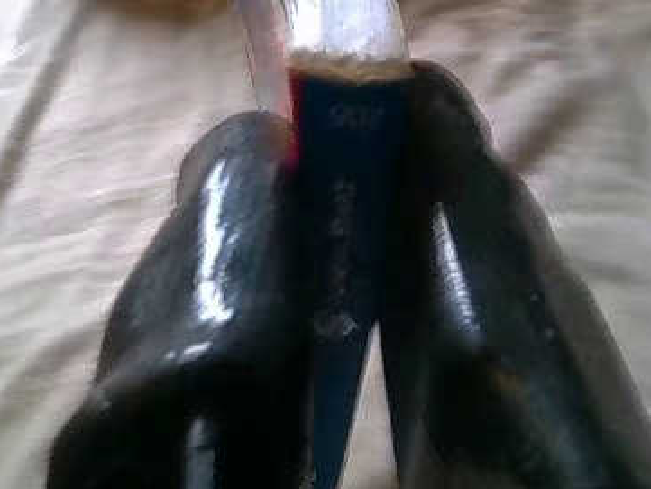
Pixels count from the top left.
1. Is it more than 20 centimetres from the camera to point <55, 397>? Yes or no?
Yes
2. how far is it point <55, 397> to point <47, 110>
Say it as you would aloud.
Twenty-seven centimetres
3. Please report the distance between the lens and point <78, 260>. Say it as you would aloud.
Forty-five centimetres
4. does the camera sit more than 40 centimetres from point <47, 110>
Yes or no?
Yes
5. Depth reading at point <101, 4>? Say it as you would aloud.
Sixty-five centimetres
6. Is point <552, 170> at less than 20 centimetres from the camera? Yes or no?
No
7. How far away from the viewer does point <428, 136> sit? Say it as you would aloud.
Seven centimetres
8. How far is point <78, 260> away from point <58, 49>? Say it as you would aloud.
Twenty-six centimetres
